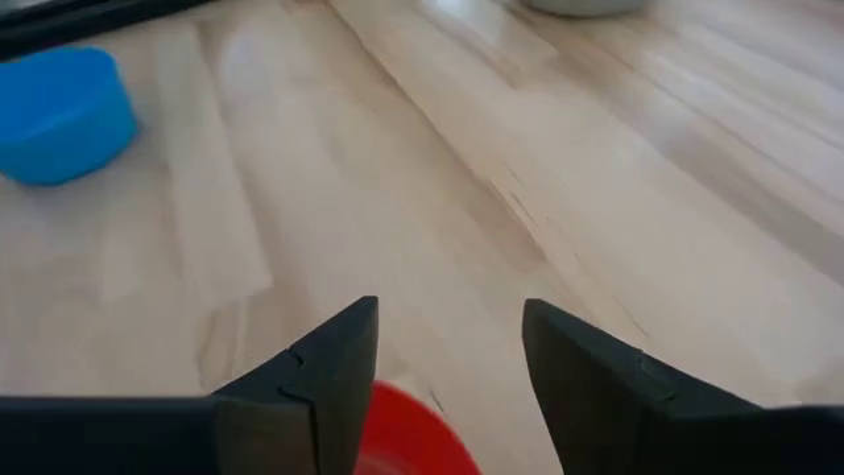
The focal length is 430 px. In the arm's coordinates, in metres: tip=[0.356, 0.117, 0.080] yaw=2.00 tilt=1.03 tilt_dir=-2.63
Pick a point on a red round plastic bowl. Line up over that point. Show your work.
Red round plastic bowl: at (412, 446)
Going straight down, the gripper lands at: (470, 425)
Error right in the image ~ -0.024 m
Error up in the image ~ -0.013 m
Image right, in the arm's axes = (cos(yaw), sin(yaw)) = (cos(2.00), sin(2.00)) = (-0.416, 0.909)
Image up, in the arm's axes = (-sin(yaw), cos(yaw)) = (-0.909, -0.416)
Move = error right * image right + error up * image up = -0.024 * (-0.416, 0.909) + (-0.013) * (-0.909, -0.416) = (0.022, -0.016) m
New position = tip + move = (0.356, 0.117) + (0.022, -0.016) = (0.378, 0.101) m
Length of the move = sqrt(0.022**2 + (-0.016)**2) = 0.027 m
Already lined up (within 0.02 m)? 0.027 >= 0.02, so no
